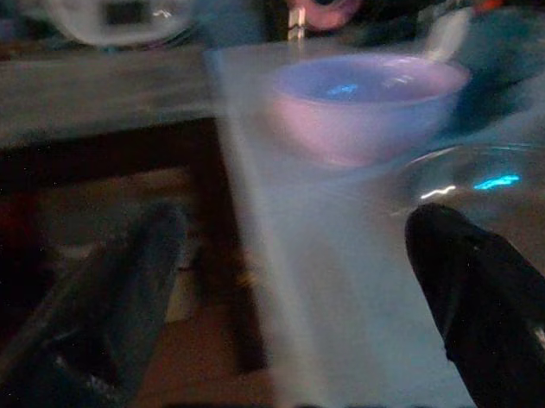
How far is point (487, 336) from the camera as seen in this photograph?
0.214 ft

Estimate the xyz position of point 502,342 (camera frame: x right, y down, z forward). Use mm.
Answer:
(41, 25, 62)

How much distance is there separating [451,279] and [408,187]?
18.8cm

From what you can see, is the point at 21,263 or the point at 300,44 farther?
the point at 21,263

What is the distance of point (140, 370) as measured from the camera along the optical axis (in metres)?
0.073

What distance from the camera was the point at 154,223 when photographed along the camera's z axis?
0.082 metres

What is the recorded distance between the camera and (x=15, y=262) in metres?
0.890

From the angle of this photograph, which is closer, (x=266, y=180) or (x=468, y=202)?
(x=468, y=202)

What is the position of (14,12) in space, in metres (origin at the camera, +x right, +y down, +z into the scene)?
(-0.583, -0.434, 0.795)

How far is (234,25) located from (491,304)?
0.938 m

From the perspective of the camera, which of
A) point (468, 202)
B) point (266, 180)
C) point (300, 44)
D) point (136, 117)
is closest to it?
point (468, 202)

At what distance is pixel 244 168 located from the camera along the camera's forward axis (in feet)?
1.027

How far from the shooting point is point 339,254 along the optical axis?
0.207m

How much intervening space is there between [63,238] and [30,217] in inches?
3.48

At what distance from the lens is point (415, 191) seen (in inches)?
9.80

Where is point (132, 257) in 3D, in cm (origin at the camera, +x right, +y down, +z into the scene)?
(-2.8, 1.1, 7.0)

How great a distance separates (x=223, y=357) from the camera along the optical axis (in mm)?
851

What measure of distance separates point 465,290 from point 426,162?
8.62 inches

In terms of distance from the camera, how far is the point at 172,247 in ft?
0.295

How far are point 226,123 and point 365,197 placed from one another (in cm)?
21.3

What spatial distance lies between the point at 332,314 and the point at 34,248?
3.104 ft

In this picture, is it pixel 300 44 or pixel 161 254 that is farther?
pixel 300 44

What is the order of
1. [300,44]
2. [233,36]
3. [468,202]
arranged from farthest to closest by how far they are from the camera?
1. [233,36]
2. [300,44]
3. [468,202]
